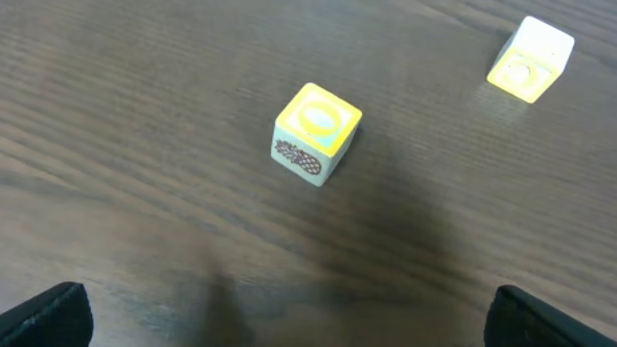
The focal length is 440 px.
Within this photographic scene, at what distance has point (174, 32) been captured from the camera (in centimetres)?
24.3

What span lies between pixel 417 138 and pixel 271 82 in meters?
0.08

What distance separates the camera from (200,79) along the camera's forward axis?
23.0 cm

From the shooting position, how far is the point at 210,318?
175 millimetres

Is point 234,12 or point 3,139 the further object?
point 234,12

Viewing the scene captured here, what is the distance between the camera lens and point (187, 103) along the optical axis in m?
0.22

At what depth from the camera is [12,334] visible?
0.225 ft

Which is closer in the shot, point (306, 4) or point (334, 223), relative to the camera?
point (334, 223)

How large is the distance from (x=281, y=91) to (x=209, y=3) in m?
0.08

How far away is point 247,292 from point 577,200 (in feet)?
0.57

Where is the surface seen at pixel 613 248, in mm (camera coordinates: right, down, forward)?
(148, 37, 219)

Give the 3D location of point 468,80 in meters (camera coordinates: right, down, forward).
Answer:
(0.094, -0.055, 0.258)

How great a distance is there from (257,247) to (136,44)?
13.4cm

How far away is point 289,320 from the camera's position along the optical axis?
18.0cm

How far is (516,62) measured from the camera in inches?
9.53

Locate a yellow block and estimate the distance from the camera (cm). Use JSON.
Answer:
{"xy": [317, 134], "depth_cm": 18.7}

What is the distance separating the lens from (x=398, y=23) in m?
0.27

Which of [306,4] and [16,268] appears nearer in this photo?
[16,268]
